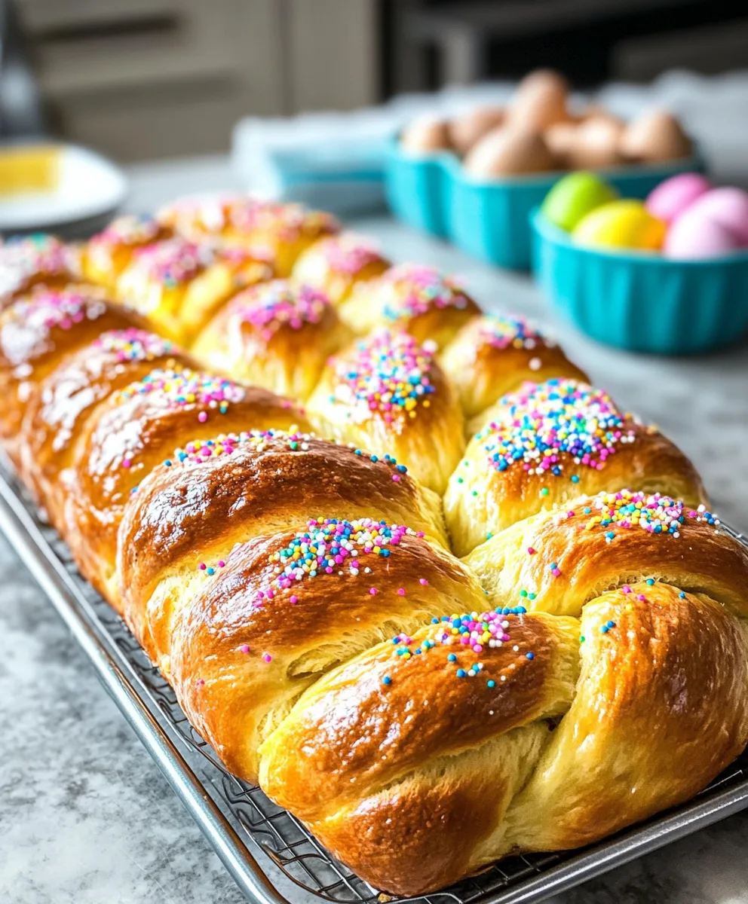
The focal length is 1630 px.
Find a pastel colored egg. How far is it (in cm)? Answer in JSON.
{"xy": [620, 227], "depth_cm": 94.3}
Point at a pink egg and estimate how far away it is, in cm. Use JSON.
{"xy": [697, 238], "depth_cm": 92.8}
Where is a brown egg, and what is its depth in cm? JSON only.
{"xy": [509, 154], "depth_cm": 104.1}
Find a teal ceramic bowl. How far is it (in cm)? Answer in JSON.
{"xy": [490, 200], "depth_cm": 104.7}
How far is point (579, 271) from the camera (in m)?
0.955
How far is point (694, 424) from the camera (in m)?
0.898
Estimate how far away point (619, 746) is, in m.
0.618
